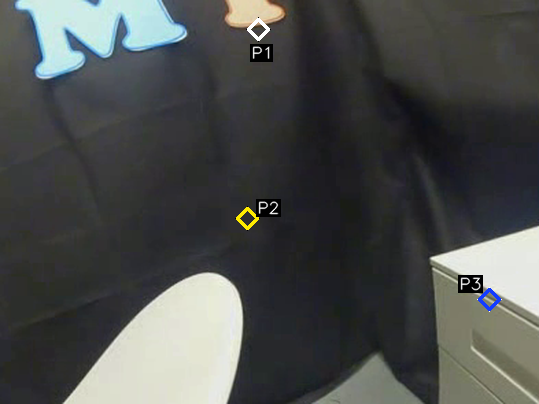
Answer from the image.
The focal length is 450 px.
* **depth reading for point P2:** 110 cm
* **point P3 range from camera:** 38 cm
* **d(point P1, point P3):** 100 cm
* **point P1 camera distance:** 113 cm
